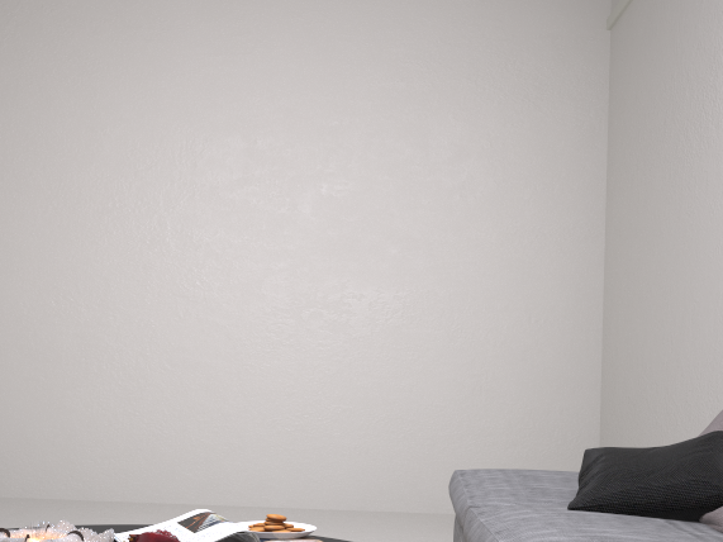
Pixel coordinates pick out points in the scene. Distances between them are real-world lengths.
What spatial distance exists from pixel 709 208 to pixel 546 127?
2.15 meters

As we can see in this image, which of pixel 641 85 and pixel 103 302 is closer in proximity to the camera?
pixel 641 85

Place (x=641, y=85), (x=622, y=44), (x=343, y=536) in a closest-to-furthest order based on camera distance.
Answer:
(x=343, y=536) < (x=641, y=85) < (x=622, y=44)

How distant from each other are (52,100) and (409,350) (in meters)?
2.60

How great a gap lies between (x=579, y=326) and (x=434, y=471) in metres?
1.21

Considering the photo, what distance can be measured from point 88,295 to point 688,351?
11.5 feet

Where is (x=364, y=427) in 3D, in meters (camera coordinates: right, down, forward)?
(0.01, 0.92, 6.56)

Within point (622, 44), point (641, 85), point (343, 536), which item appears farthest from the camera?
point (622, 44)

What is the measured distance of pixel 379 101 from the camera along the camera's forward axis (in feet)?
22.2

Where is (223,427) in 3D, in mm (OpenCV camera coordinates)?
(-811, 920, 6558)

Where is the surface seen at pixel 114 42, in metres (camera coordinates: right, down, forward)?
(-1.48, -1.36, 6.77)

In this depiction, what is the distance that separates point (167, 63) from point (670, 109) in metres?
3.01

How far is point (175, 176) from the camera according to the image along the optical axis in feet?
22.0

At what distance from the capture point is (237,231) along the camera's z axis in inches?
263

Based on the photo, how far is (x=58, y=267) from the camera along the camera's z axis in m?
6.64

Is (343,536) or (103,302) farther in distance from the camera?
(103,302)

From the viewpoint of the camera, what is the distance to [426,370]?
660cm

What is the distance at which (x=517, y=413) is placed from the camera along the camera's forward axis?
6.58m

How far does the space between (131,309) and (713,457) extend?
4.53 metres

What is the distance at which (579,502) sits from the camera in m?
2.65

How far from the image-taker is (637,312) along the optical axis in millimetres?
5826

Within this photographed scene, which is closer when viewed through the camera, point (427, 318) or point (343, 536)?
point (343, 536)

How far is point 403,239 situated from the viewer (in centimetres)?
667
